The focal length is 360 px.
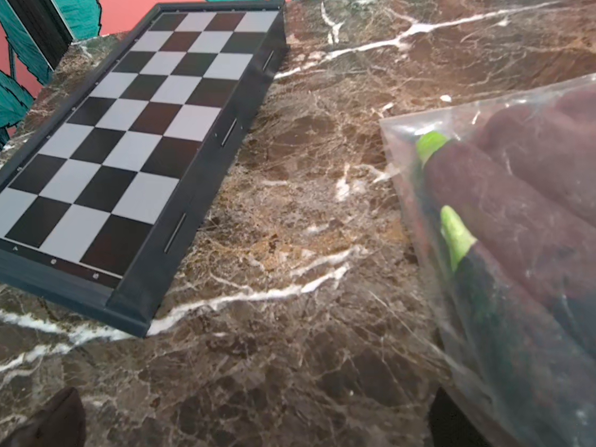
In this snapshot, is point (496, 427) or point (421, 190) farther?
point (421, 190)

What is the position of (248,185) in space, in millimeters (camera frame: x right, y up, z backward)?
(-32, 23, -222)

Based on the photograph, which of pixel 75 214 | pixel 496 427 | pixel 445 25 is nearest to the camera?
pixel 496 427

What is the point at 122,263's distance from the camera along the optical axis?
6.17 inches

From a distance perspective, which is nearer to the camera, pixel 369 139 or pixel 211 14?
pixel 369 139

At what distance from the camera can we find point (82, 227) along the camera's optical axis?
0.171 m

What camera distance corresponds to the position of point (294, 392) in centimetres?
15.5

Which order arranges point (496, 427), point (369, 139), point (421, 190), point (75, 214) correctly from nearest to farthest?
1. point (496, 427)
2. point (75, 214)
3. point (421, 190)
4. point (369, 139)

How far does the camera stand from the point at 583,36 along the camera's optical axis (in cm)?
26.3

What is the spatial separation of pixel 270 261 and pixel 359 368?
2.53 inches

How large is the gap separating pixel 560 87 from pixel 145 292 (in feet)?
0.870

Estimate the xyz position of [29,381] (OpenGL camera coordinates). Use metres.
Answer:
(-0.134, -0.074, -0.166)

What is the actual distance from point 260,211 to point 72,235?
0.101 meters

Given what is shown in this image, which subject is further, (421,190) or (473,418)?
(421,190)

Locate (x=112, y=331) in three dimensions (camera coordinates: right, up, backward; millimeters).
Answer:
(-96, -52, -177)

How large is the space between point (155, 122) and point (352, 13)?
8.36 inches

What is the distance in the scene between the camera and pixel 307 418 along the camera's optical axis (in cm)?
15.0

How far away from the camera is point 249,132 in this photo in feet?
0.821

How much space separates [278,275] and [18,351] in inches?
5.63

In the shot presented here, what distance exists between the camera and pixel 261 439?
0.481 ft

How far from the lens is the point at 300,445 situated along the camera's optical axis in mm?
145

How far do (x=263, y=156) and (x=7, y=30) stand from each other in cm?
35.2

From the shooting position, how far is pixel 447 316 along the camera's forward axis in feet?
0.549
